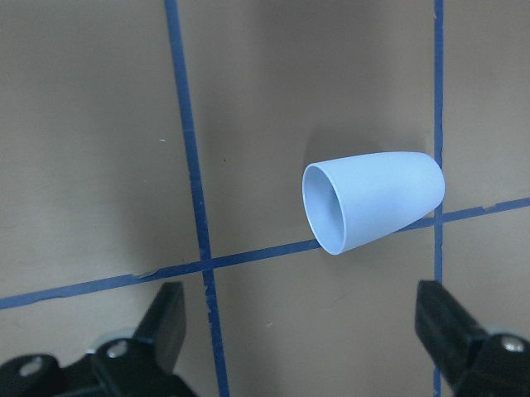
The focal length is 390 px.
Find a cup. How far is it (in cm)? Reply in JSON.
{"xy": [363, 198], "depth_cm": 28.8}
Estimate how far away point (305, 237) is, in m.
0.371
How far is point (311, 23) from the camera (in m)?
0.333
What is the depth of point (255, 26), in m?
0.322
